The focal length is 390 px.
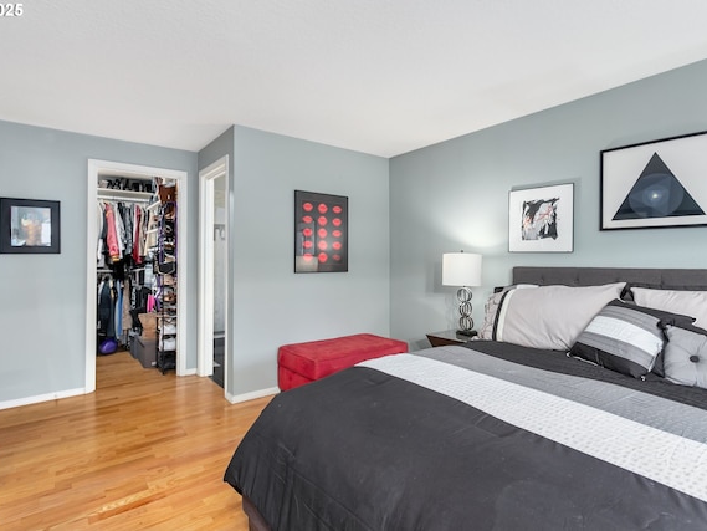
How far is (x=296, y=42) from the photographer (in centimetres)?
207

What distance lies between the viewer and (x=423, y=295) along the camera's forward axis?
403 cm

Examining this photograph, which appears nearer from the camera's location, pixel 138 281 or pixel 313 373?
pixel 313 373

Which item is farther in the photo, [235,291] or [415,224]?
[415,224]

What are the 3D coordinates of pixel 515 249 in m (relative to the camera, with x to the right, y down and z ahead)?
(1.33, -0.13, 3.14)

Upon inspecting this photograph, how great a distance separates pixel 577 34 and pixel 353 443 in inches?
88.0

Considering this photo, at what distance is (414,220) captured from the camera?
163 inches

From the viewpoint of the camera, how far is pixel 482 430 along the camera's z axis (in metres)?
1.20

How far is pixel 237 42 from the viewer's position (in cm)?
207

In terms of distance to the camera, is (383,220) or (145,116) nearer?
(145,116)

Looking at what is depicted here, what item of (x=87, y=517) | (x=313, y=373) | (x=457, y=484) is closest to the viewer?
(x=457, y=484)

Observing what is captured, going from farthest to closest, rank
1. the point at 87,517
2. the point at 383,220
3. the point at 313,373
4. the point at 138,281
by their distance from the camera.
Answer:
the point at 138,281 > the point at 383,220 > the point at 313,373 > the point at 87,517

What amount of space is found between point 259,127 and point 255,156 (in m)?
0.25

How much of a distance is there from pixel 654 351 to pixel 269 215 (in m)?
2.96

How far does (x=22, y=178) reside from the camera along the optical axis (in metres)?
3.39

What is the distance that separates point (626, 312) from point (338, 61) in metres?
2.09

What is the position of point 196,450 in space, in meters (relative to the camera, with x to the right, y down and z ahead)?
(-1.02, 1.21, 2.57)

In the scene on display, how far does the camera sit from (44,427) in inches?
116

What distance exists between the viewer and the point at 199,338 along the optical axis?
13.8 ft

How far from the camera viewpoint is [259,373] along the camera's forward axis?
11.6 ft

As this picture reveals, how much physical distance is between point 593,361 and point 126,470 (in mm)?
2703

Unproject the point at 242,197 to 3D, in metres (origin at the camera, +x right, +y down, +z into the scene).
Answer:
(-0.96, -0.60, 3.41)

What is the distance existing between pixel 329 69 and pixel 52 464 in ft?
9.66
